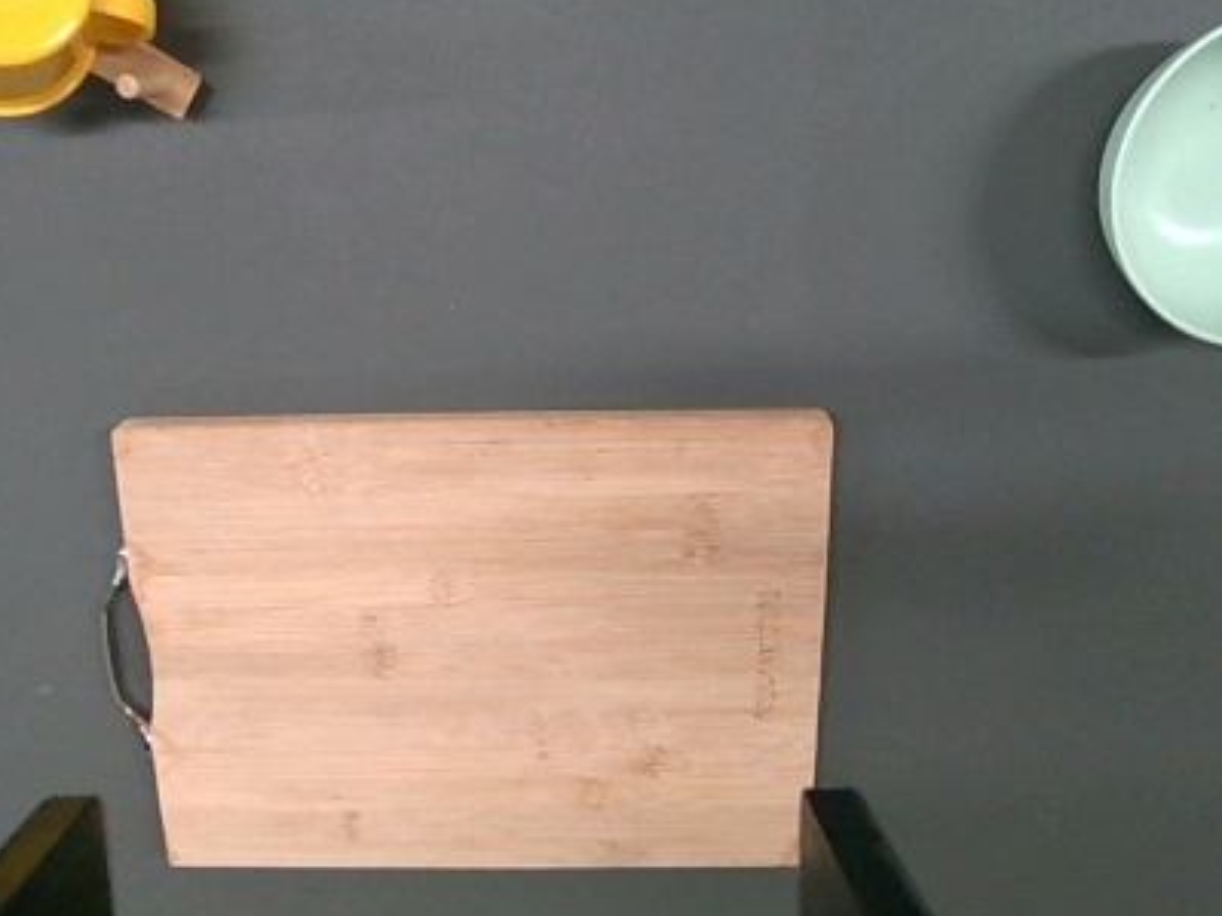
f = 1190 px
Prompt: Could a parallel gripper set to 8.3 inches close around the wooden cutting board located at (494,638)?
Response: Nope

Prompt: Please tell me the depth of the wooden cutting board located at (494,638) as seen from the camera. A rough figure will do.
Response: 57 centimetres

